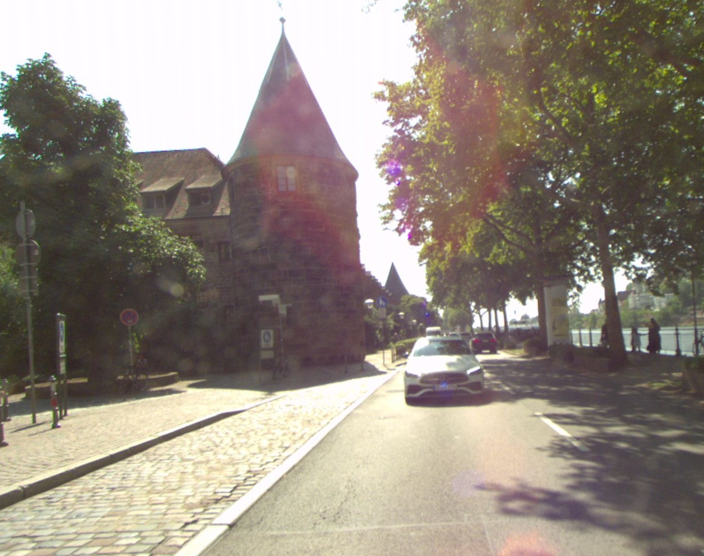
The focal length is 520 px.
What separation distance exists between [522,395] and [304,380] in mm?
11681

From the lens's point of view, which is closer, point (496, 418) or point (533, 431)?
point (533, 431)

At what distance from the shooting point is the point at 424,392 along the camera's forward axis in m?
11.0

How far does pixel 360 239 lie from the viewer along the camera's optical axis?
33293 millimetres

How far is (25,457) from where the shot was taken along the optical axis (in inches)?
309

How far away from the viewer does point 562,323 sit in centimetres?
2630

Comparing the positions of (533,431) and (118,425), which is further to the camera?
(118,425)

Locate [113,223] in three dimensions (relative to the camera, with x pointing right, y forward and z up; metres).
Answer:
(-8.90, 22.29, 1.95)

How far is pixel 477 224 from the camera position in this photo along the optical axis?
34.9 m

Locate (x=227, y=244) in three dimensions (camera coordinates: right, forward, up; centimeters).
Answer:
(-731, 3417, 190)

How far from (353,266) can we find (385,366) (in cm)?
752

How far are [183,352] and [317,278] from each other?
8.78 metres

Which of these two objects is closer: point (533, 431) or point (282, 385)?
point (533, 431)

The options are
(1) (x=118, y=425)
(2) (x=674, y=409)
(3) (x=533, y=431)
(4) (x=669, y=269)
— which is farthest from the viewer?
(4) (x=669, y=269)

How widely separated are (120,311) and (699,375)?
19107 millimetres

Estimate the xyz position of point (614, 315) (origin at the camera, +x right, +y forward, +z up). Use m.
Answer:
(9.72, 18.07, -1.31)

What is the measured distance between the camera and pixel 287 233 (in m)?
29.9

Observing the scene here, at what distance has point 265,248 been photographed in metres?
30.1

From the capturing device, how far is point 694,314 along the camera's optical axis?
666 inches

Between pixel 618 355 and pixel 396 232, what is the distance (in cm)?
1540

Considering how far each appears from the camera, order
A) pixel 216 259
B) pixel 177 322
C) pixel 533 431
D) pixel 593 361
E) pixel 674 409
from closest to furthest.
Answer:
pixel 533 431, pixel 674 409, pixel 593 361, pixel 177 322, pixel 216 259

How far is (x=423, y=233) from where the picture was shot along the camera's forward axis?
96.9 feet

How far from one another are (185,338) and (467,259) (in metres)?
32.3
